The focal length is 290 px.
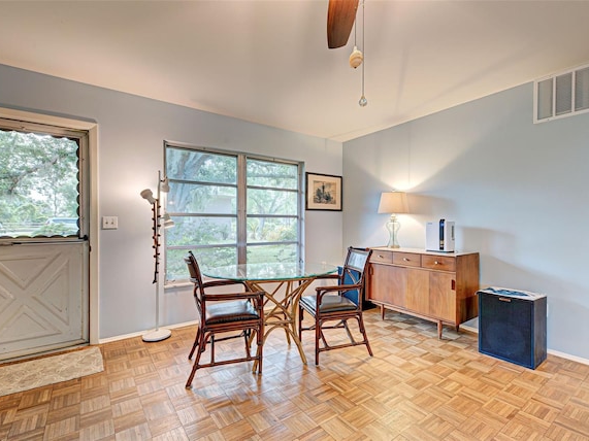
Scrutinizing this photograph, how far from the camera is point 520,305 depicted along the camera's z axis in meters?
2.38

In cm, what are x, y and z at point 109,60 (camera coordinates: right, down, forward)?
(-152, -132, 242)

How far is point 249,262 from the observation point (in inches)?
154

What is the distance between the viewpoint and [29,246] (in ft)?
8.69

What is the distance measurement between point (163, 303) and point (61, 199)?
142cm

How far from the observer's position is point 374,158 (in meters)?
4.24

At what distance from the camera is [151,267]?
10.3 ft

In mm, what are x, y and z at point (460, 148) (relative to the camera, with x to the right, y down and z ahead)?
(1869, -806, 3222)

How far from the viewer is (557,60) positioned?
2329 millimetres

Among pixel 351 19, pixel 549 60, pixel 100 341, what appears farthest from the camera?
pixel 100 341

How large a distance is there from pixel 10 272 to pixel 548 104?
16.4 ft

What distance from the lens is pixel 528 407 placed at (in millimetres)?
1847

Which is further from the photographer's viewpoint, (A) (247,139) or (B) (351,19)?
(A) (247,139)

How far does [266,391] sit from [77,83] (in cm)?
318

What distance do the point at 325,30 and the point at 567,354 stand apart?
334 centimetres

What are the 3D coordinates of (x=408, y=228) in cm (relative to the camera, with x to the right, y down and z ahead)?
(150, 10, 376)

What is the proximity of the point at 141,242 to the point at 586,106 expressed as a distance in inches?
169

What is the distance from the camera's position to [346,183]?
473cm

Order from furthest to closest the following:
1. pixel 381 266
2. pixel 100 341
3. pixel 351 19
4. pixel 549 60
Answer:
1. pixel 381 266
2. pixel 100 341
3. pixel 549 60
4. pixel 351 19

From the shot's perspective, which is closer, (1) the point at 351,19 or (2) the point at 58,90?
(1) the point at 351,19

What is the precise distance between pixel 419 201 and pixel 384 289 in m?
1.19

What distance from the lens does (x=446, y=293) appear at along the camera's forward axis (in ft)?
9.36

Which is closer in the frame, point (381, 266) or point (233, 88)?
point (233, 88)
